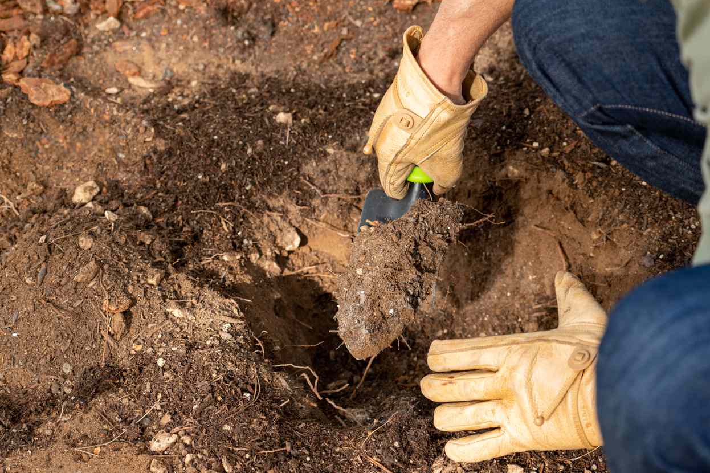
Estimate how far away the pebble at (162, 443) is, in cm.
156.4
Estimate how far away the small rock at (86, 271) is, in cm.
178.2
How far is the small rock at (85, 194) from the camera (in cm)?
207.8
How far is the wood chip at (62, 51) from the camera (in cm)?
241.8
